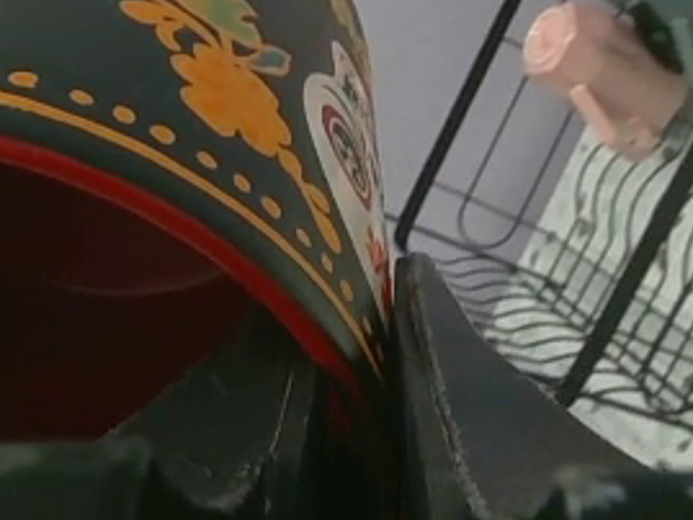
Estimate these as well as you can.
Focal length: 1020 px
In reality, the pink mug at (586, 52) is 70 mm wide.
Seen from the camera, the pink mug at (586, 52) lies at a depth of 746 mm.
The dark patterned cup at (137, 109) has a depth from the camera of 97 mm.
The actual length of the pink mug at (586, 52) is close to 130 mm.
